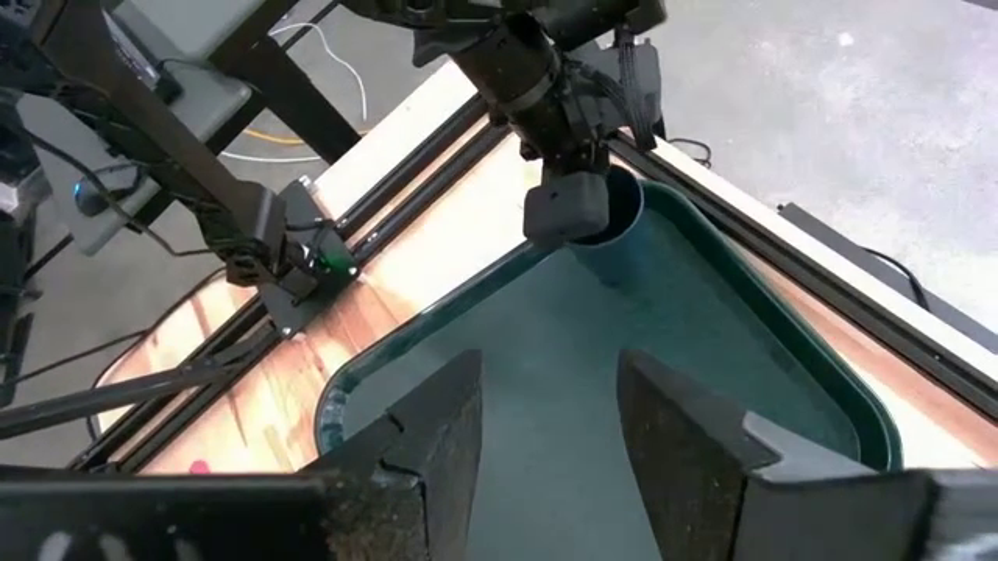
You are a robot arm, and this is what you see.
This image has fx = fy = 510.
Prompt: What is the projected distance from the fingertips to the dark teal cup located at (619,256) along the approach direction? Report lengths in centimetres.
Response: 40.3 cm.

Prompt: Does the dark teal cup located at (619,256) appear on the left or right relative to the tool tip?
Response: Right.

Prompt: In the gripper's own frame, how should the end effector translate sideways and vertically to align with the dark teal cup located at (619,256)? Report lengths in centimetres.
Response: Right by 11.1 cm, then down by 10.3 cm.

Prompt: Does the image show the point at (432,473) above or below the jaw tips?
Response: Below.

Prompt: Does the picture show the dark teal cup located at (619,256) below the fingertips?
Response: No.

